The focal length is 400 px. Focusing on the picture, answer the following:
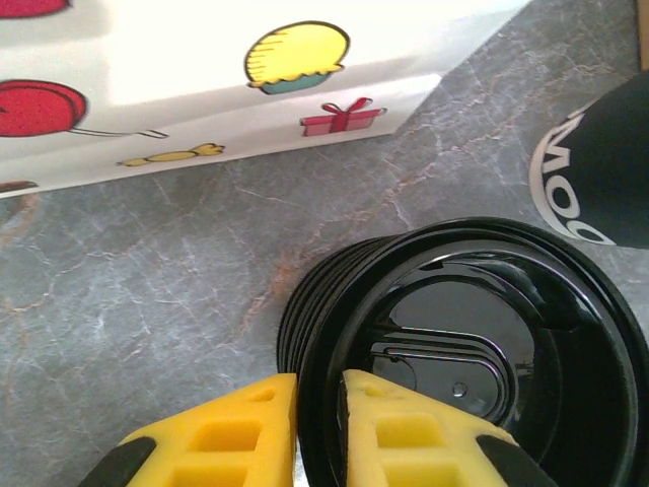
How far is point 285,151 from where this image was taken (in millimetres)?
182

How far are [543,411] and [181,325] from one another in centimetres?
14.0

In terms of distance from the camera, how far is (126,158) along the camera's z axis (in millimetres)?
143

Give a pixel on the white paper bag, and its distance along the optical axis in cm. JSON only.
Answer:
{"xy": [203, 91], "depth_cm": 9.8}

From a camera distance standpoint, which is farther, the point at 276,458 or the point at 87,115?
the point at 87,115

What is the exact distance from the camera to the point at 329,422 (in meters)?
0.09

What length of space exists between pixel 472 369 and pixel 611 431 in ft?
0.11

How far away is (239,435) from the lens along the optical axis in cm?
7.2

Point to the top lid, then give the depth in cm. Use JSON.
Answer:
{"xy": [461, 350], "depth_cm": 11.2}

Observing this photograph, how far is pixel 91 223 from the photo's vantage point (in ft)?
0.56

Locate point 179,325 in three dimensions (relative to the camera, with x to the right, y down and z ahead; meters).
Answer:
(-0.061, 0.035, 0.174)

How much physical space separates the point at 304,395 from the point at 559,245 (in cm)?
7.3

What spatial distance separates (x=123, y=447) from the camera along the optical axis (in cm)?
6.1

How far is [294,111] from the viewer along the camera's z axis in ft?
0.42

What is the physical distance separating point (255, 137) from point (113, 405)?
0.13m

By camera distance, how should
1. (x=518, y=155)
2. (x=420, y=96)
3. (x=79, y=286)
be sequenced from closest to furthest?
(x=420, y=96) < (x=79, y=286) < (x=518, y=155)

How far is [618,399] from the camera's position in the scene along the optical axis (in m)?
0.10

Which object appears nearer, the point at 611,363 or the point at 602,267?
the point at 611,363

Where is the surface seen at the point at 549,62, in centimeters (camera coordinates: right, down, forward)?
(11.5, -9.1, 19.7)
